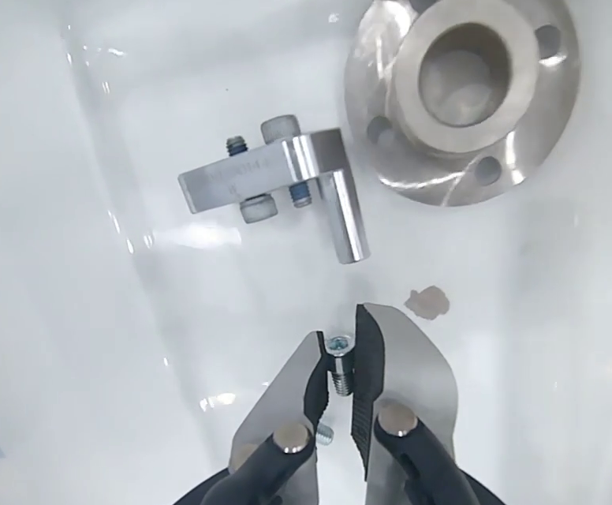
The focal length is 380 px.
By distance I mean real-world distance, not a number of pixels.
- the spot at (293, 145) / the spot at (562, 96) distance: 69 millimeters
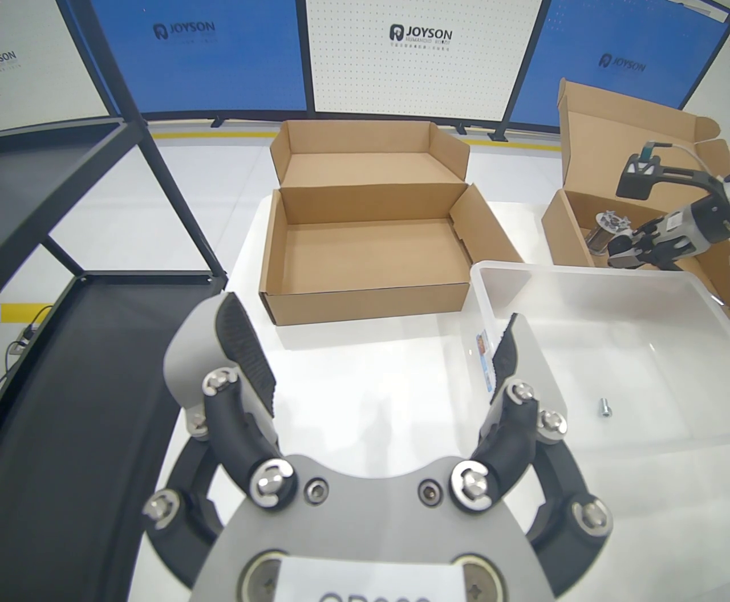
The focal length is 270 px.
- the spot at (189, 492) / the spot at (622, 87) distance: 2884 millimeters
